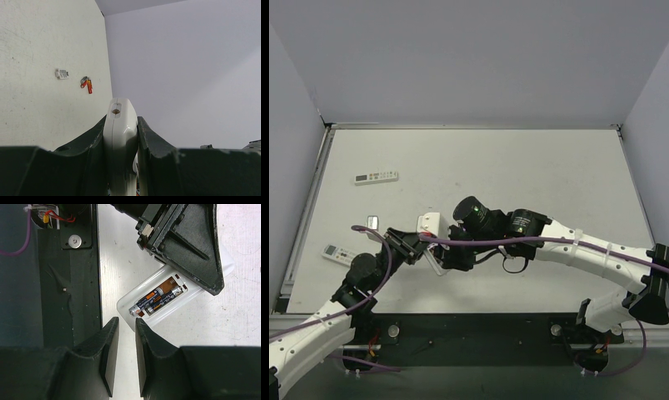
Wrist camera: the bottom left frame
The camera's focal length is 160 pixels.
Work out how far left or right the dark base plate at (61, 285) is from the claw. Round it.
Answer:
Close to 15 centimeters left.
If I wanted my jaws lined up with the white remote control at (134, 300), how far would I slide sideways? Round it.
Answer:
1 centimeter right.
Distance the end effector must still advance to come level with the dark base plate at (61, 285)? Round it.
Answer:
17 centimeters from the fingertips.
How far forward of the tool tip is the white remote control at (134, 300), along the tool axis? Round it.
Answer:
4 centimeters ahead.
